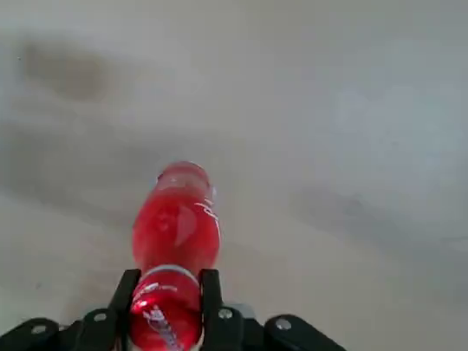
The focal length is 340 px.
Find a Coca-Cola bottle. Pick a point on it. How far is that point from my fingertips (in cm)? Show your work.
Where the fingertips would meet: pixel (173, 283), depth: about 15.6 cm
Coca-Cola bottle: pixel (176, 238), depth: about 16.4 cm
Ahead = object depth - fingertip depth = 16.4 - 15.6 = 0.8 cm
Right of the fingertips: about 0.1 cm
Down from the fingertips: about -1.9 cm
Total distance = sqrt(ahead^2 + right^2 + down^2) = sqrt(0.8^2 + 0.1^2 + (-1.9)^2) = 2.1 cm
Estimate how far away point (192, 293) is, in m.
0.13
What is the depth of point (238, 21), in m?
0.47
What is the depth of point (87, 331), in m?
0.10
